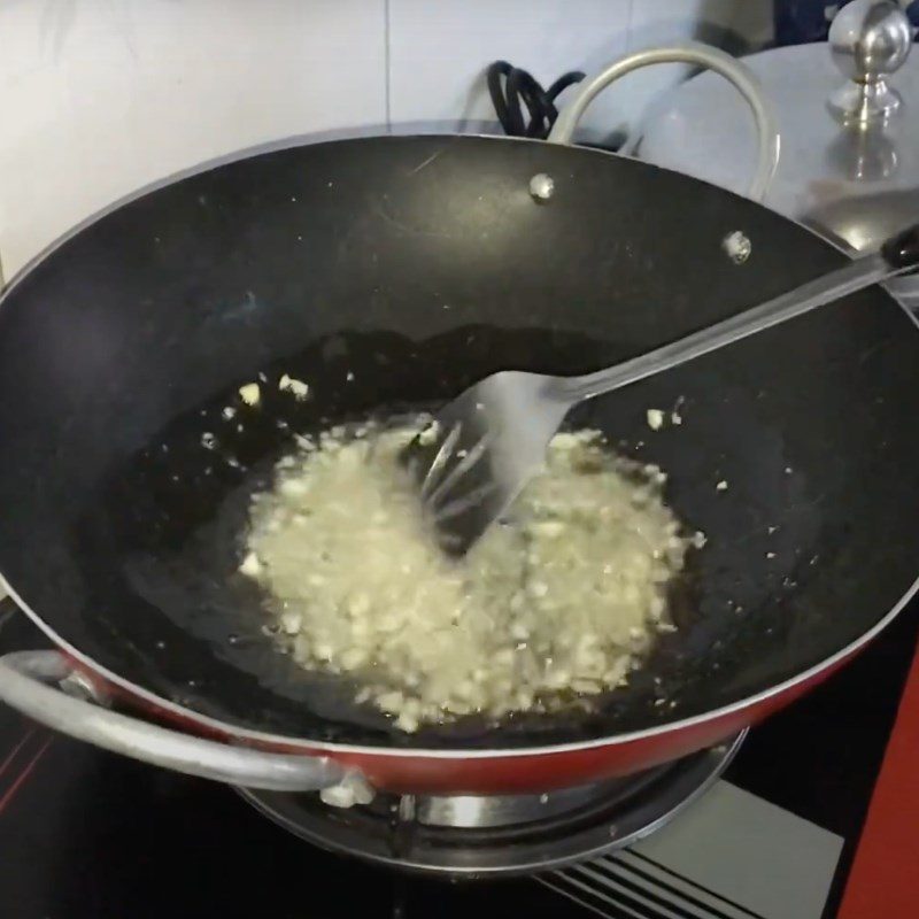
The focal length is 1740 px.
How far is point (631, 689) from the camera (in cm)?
67.2
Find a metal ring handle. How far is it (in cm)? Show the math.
Position in the image: (688, 58)
Edges: (585, 80), (773, 117)
Size in pixels = √((773 − 585)² + (117 − 80)²) = 192 px
Real size ≈ 8.6 cm
Depth = focal length × real size ÷ size in pixels = 1740 × 8.6 ÷ 192 = 77.9 cm
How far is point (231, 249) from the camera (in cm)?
76.1
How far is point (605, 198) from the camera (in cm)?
78.6
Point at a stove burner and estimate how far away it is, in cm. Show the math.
Position in the image: (499, 820)
Edges: (251, 803), (730, 762)
Size in pixels = √((730 − 251)² + (803 − 762)²) = 481 px
Real size ≈ 17.9 cm
Depth = focal length × real size ÷ size in pixels = 1740 × 17.9 ÷ 481 = 64.8 cm
